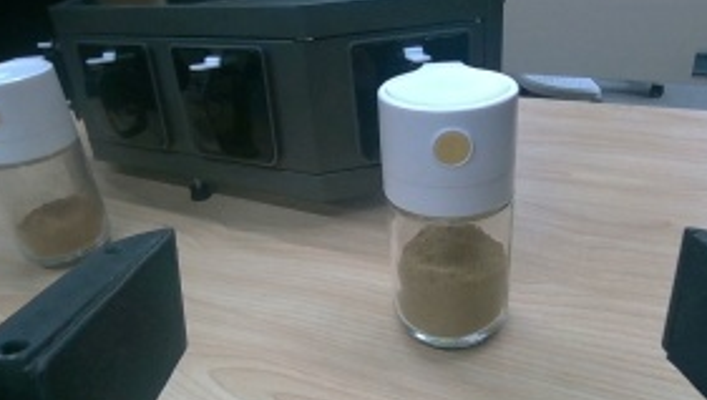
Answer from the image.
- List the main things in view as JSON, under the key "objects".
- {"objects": ["glass jar with white lid and brown powder", "second glass jar with white lid", "dark container with several compartments", "wood-look tabletop", "gripper fingers"]}
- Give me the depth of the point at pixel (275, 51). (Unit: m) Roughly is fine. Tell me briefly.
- About 0.37 metres from the camera.
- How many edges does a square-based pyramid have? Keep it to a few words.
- 8 edges
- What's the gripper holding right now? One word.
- Nothing
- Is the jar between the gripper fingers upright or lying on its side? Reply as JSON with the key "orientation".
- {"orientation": "upright"}
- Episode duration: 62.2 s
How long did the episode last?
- 62.2 s
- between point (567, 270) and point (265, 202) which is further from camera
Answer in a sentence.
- My answer is point (265, 202).
